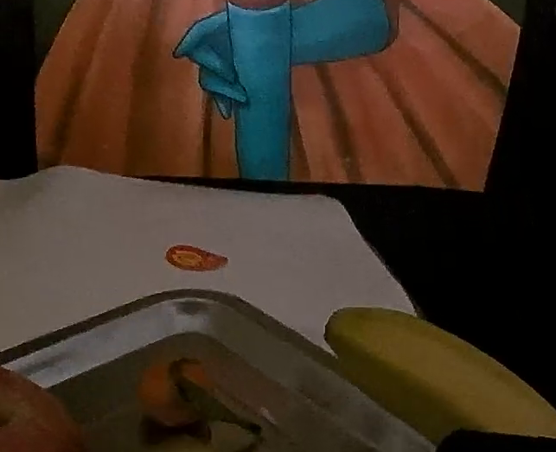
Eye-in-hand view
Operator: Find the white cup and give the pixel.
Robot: Not found
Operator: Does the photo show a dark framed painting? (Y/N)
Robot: Y
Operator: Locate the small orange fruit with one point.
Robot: 171,394
